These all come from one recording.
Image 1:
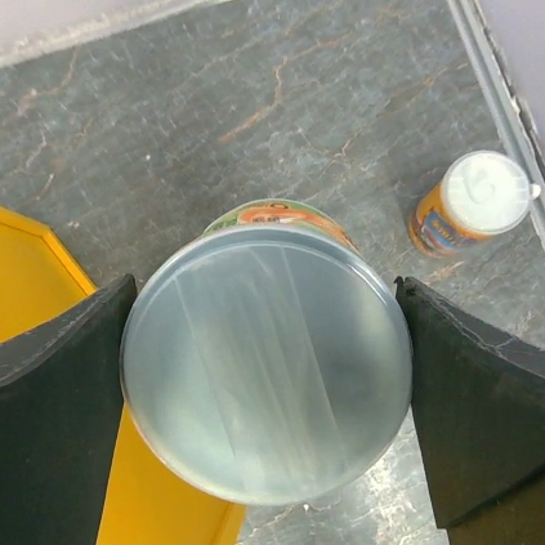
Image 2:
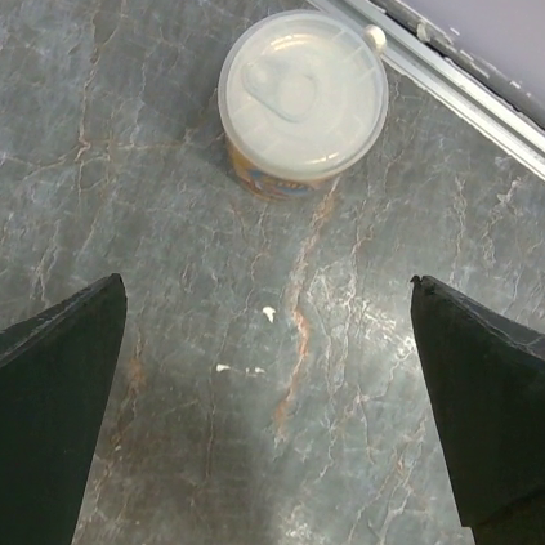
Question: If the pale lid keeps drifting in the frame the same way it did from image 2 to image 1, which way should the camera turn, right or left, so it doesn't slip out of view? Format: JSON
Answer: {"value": "right"}

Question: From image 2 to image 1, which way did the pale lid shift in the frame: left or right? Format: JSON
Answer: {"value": "right"}

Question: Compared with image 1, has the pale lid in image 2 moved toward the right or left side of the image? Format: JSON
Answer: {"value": "left"}

